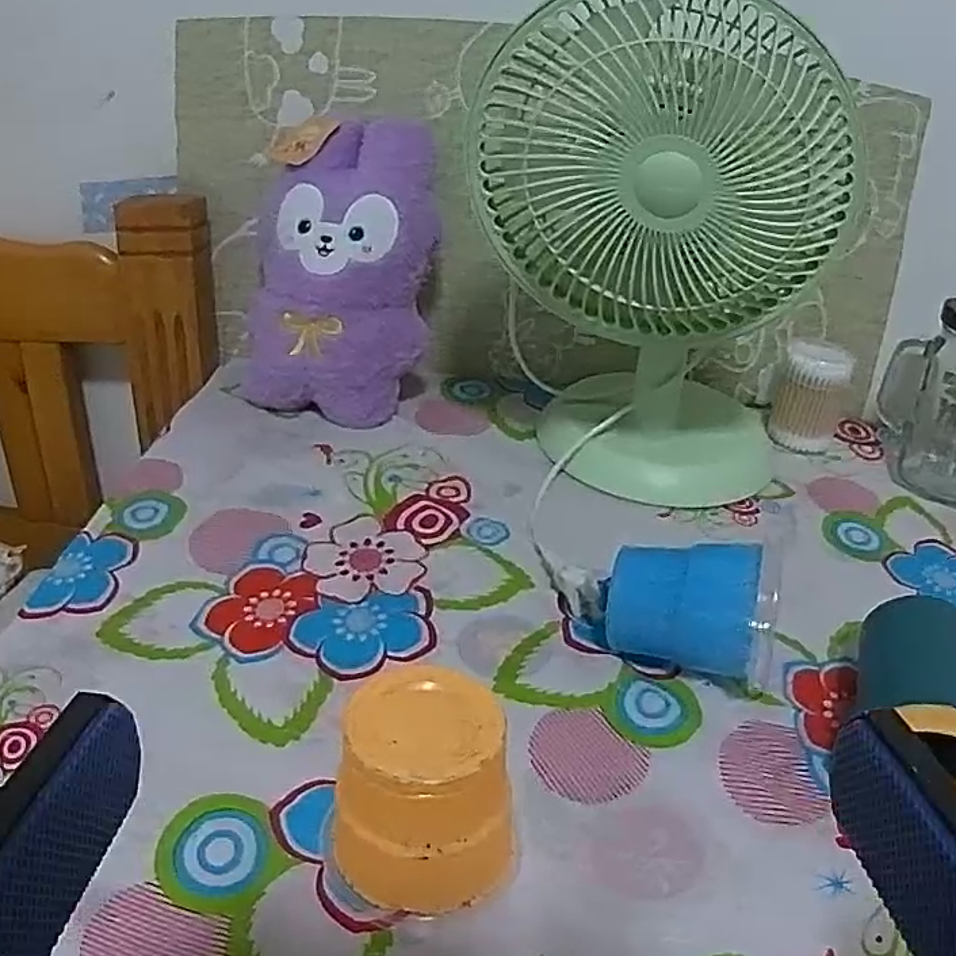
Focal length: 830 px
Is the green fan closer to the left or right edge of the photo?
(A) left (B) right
B
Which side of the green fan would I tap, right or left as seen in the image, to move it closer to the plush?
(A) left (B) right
B
